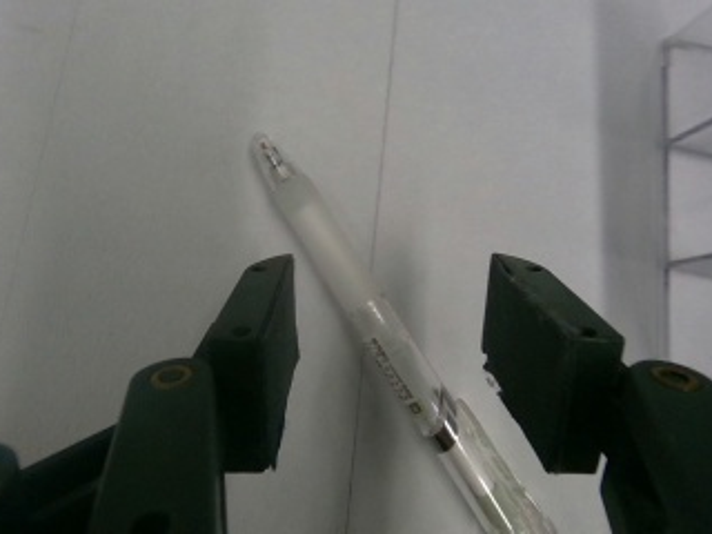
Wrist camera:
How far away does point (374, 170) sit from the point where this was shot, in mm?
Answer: Depth: 144 mm.
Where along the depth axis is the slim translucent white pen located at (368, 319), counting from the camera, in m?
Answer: Looks like 0.127 m.
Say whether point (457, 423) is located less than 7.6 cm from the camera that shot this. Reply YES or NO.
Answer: NO
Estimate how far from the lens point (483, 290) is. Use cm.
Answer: Depth: 14.3 cm.
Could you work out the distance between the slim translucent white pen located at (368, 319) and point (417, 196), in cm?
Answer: Estimated: 4.2 cm.
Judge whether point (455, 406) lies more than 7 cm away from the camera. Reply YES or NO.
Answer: YES
